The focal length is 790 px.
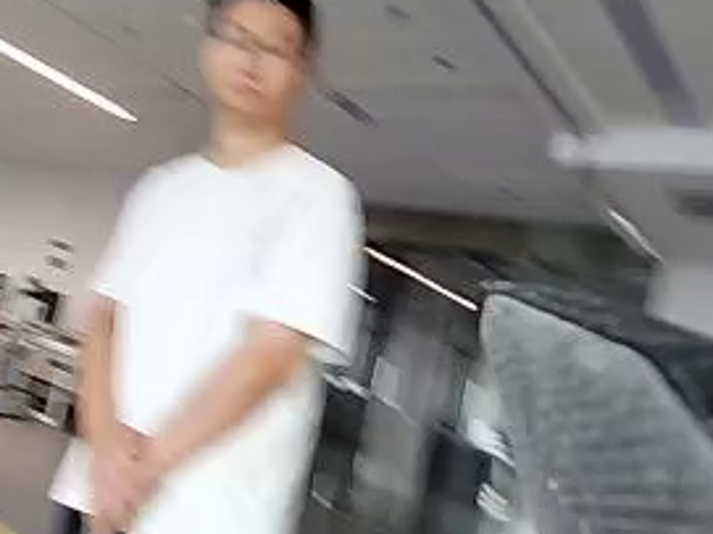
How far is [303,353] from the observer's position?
1125mm

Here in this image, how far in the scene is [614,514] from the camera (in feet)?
0.24

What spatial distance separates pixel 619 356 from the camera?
0.07m

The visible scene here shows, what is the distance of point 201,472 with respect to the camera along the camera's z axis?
114.0cm

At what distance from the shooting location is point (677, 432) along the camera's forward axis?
0.217 feet

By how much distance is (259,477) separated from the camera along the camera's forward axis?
115.4 centimetres

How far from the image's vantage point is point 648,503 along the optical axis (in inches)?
2.76

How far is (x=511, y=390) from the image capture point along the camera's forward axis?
9.2 centimetres

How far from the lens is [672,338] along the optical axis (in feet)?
0.24
